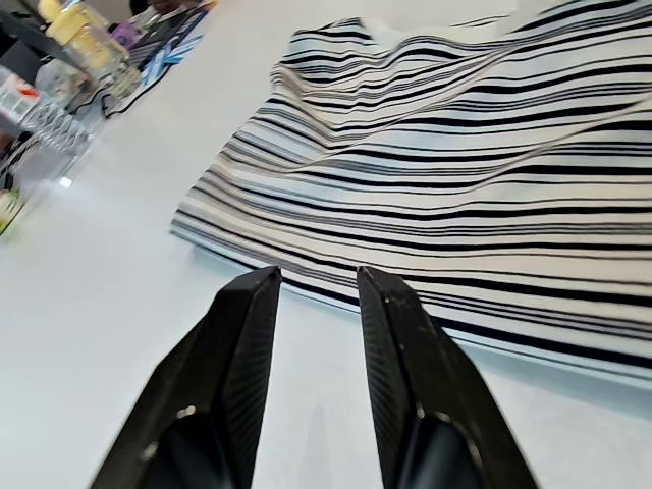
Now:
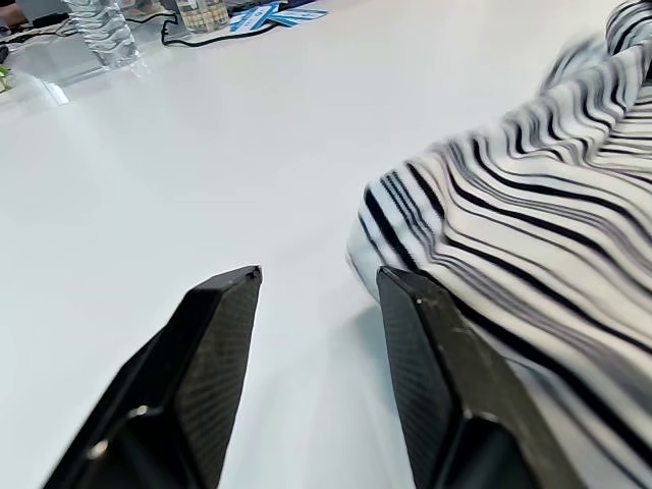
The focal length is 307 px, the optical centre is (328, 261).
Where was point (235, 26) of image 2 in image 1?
[146, 80]
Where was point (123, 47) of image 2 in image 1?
[79, 137]
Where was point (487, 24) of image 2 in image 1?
out of view
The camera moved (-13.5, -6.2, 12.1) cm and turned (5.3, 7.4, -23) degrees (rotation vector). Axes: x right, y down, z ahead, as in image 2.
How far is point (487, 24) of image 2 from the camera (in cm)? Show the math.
Same point in image 1: out of view, so can't triangulate
Estimated depth ≈ 36.1 cm
